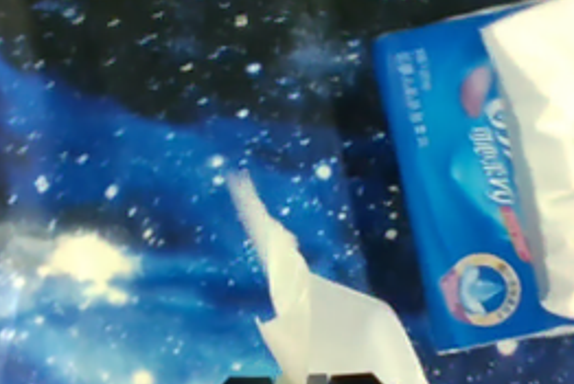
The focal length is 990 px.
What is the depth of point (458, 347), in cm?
42.2
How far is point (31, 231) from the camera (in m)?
0.473
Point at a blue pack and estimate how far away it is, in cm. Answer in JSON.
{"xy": [443, 104], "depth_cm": 41.1}
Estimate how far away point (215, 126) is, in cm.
46.6
